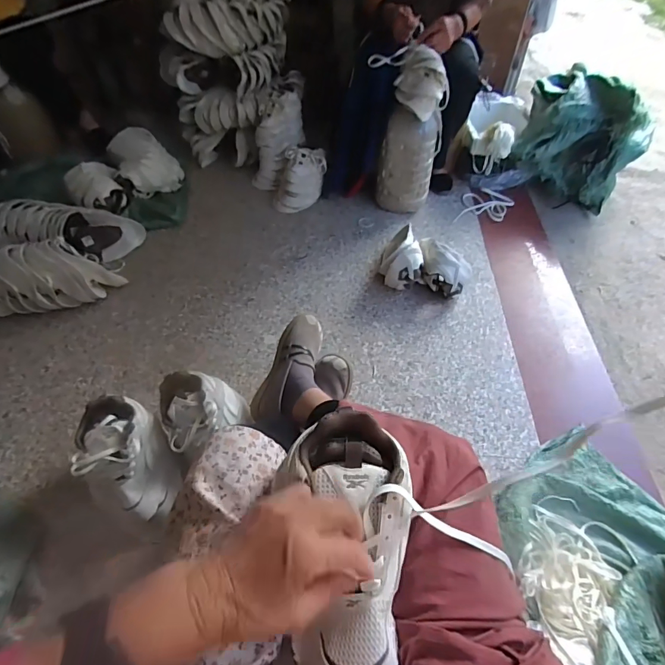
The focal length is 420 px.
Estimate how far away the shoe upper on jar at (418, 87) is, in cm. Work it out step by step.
Edge pixels: (421, 44), (421, 121)
Actual size ≈ 22.2 cm
Apparent size = 121 - 44 = 77 px
Distance = focal length · actual size / apparent size = 420 · 22.2 / 77 = 121.1 cm
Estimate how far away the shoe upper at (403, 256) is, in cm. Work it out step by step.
Edge pixels: (402, 227), (402, 289)
Actual size ≈ 18.2 cm
Apparent size = 289 - 227 = 62 px
Distance = focal length · actual size / apparent size = 420 · 18.2 / 62 = 123.3 cm
